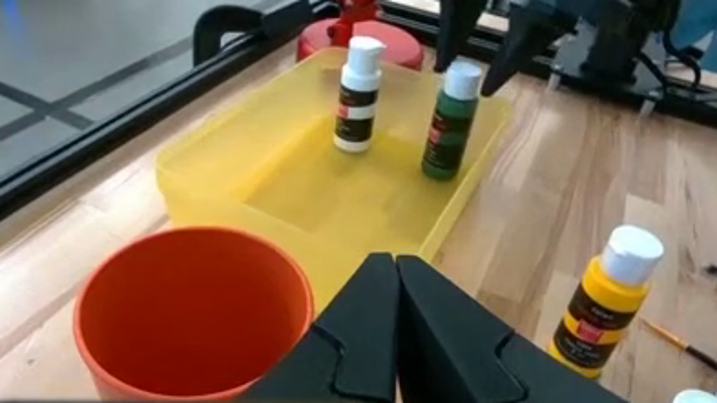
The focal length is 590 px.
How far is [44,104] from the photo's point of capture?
6.825 feet

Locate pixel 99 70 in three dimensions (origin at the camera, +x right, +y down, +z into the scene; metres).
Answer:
(-1.050, -0.532, 2.340)

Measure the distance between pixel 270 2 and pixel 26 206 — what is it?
3.005 meters

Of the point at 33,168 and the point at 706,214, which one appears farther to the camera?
the point at 706,214

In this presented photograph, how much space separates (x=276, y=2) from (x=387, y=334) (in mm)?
3373

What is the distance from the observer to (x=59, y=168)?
1.476 ft

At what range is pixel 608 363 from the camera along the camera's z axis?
380 millimetres

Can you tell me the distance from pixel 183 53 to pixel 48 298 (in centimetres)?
239.6

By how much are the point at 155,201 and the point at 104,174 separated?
5.6 centimetres

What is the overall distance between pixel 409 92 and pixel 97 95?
1956mm

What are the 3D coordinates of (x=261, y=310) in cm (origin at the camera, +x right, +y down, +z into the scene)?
(-4.3, 4.9, 26.3)

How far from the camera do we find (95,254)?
1.302 ft

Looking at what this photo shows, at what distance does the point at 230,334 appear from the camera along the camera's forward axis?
0.272 meters

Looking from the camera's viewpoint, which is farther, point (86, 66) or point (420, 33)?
point (86, 66)

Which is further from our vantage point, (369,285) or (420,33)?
(420,33)

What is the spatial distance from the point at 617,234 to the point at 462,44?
0.749 ft

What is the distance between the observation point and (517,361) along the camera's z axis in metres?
0.067

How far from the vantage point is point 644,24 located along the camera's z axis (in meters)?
0.650

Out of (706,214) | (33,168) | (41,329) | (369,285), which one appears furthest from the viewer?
(706,214)

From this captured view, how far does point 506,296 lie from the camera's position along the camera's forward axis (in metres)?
0.416

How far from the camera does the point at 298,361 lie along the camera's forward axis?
67 millimetres

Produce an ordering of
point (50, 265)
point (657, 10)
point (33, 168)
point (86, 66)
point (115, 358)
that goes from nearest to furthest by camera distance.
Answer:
point (115, 358) < point (50, 265) < point (33, 168) < point (657, 10) < point (86, 66)

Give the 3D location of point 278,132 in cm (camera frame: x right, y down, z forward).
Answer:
(-7.1, -6.1, 51.5)
